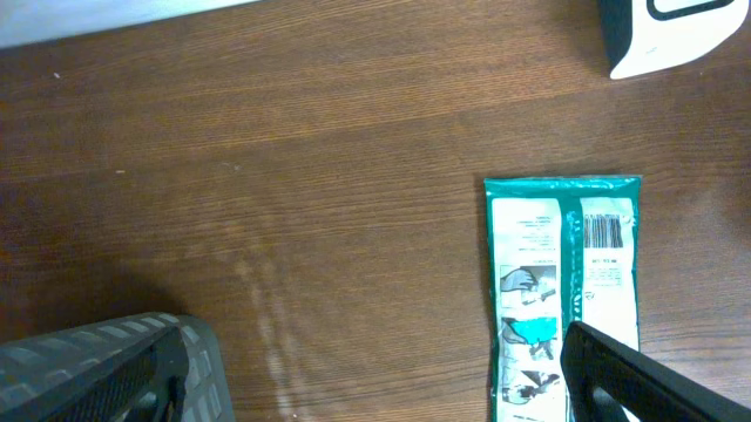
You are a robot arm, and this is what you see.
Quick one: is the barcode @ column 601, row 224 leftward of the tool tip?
No
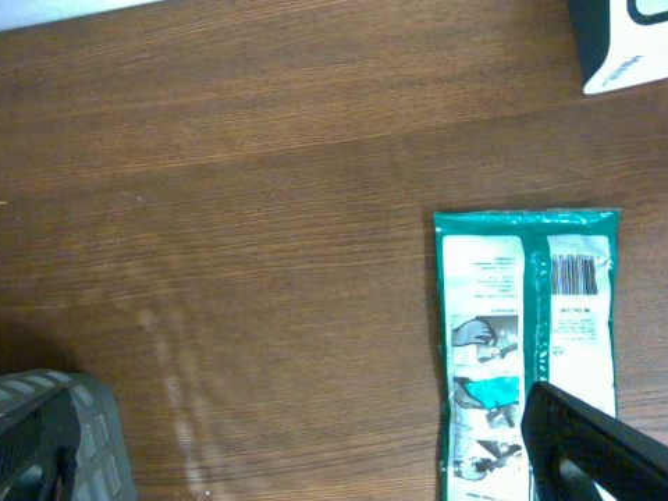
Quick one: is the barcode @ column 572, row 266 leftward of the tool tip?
No
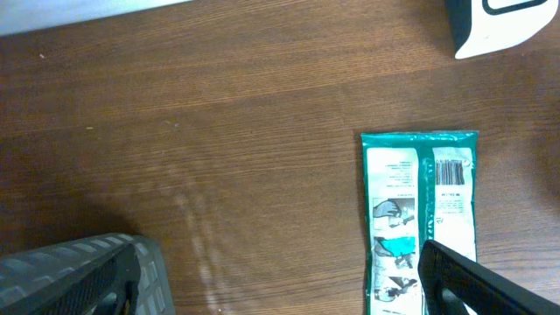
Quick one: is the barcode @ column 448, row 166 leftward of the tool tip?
No
